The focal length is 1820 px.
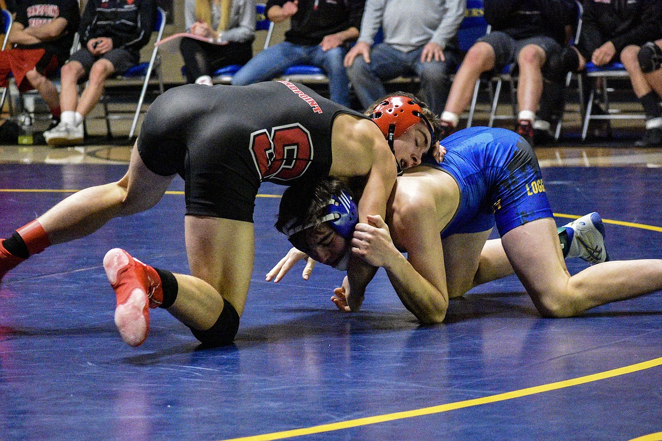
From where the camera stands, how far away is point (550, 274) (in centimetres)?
573

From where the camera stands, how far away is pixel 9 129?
17219 mm

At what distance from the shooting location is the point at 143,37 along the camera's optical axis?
52.2 ft

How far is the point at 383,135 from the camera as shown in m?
5.79

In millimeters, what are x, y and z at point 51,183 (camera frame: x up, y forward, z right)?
(231, 11367, -1744)

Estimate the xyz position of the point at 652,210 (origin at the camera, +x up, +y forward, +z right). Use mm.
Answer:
(50, 9273, 1636)

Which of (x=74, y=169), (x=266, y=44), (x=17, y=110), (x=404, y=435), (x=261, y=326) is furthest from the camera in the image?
(x=17, y=110)

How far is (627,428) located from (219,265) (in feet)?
5.25

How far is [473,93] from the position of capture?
15.0 metres

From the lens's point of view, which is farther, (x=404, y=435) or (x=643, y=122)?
(x=643, y=122)

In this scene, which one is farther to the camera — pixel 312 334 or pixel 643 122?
pixel 643 122

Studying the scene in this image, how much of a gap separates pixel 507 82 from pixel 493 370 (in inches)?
649

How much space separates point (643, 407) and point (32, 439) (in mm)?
1331

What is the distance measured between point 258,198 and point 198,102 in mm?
5750

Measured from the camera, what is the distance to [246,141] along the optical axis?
5047 mm

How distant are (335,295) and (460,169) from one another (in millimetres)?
604

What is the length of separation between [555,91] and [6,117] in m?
7.10

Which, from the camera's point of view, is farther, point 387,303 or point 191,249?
point 387,303

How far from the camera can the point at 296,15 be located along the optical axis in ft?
50.1

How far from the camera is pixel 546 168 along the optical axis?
41.5 ft

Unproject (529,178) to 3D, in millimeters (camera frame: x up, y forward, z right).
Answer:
(139, 6102, 666)

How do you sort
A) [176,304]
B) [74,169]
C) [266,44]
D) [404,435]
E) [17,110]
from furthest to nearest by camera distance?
[17,110] → [266,44] → [74,169] → [176,304] → [404,435]

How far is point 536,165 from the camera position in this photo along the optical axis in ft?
20.5
